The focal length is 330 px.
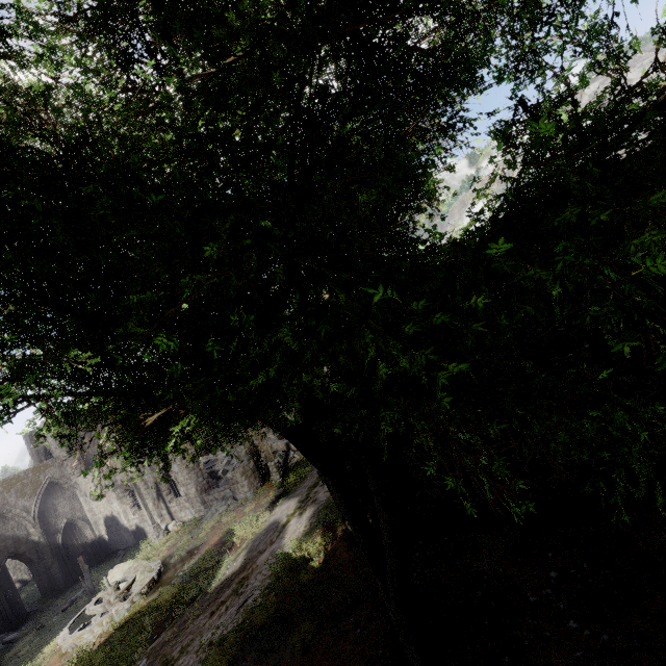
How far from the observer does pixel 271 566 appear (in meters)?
11.3

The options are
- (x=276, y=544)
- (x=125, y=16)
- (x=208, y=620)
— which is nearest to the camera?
(x=125, y=16)

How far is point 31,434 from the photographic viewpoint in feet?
106

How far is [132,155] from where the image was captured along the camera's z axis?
2.67 metres

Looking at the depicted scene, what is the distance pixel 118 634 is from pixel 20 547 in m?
20.6

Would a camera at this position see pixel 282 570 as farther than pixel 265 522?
No

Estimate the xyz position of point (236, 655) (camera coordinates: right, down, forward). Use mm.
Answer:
(-2529, 8463, 8750)

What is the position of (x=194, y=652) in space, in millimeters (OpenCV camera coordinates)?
(-3983, 9174, 9547)

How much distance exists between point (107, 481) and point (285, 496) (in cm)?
1908

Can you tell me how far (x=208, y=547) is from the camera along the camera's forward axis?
16.2 m

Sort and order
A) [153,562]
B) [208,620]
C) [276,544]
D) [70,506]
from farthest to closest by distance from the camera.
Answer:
[70,506]
[153,562]
[276,544]
[208,620]

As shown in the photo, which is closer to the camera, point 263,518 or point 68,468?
point 263,518

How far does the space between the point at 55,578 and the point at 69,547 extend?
2168mm

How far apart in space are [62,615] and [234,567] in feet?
48.9

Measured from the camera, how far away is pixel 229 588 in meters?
11.9

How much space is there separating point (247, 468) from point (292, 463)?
10.2 feet

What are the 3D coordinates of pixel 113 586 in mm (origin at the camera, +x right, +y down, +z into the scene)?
(-10042, 11616, 15266)

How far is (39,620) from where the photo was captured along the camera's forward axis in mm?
20641

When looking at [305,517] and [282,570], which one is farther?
[305,517]

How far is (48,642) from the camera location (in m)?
16.2

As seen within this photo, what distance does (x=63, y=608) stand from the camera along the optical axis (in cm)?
1938

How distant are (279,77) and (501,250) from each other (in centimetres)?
186

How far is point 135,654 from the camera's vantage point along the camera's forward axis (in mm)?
10703
